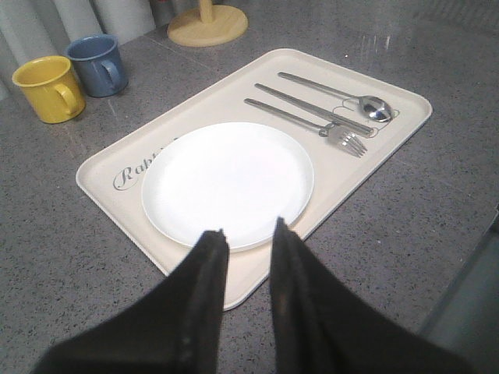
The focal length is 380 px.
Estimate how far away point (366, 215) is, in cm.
38.6
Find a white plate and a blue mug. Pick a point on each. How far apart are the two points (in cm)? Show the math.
White plate: at (231, 177), depth ≈ 43.2 cm
Blue mug: at (94, 54), depth ≈ 57.8 cm
Difference in the image plane ≈ 27.9 cm
Depth difference = 57.8 - 43.2 = 14.6 cm
Straight-line distance = sqrt(difference in the image plane^2 + depth difference^2) = sqrt(27.9^2 + 14.6^2) = 31.5 cm
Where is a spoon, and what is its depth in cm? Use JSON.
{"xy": [376, 109], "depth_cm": 49.1}
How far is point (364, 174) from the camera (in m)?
0.421
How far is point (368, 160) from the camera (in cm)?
43.6
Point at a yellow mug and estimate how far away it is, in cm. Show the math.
Position in the image: (45, 79)
Opposite edges: (36, 58), (60, 122)
Size in pixels = sqrt((60 - 36)^2 + (122 - 58)^2) = 68 px
Real size ≈ 9.3 cm
Depth = focal length * real size / size in pixels = 380 * 9.3 / 68 = 52.0 cm
